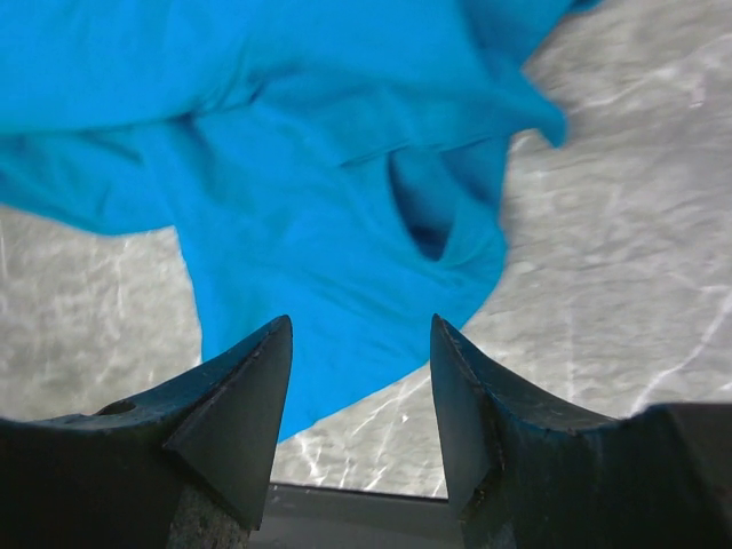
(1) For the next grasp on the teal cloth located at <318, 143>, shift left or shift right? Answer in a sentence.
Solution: To reach the teal cloth located at <318, 143>, the hand has to go left.
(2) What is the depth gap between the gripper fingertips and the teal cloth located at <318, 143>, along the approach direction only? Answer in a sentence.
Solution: The along-axis distance from the fingertips to the teal cloth located at <318, 143> works out to 14.0 cm.
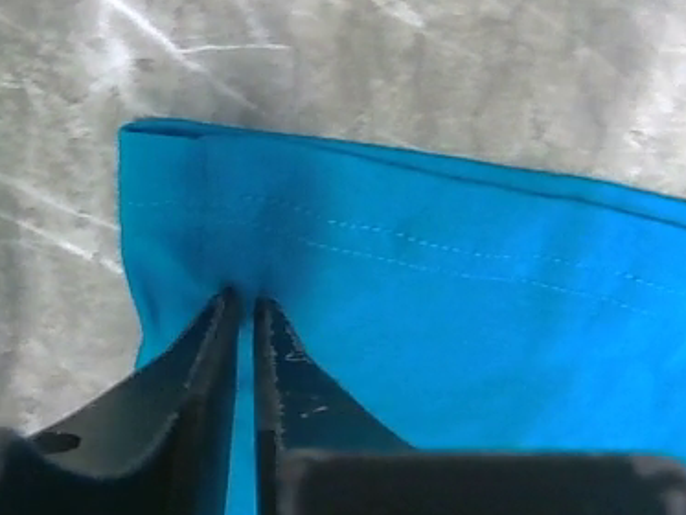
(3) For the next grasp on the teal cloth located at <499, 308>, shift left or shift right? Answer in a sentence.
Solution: To reach the teal cloth located at <499, 308>, the hand has to go right.
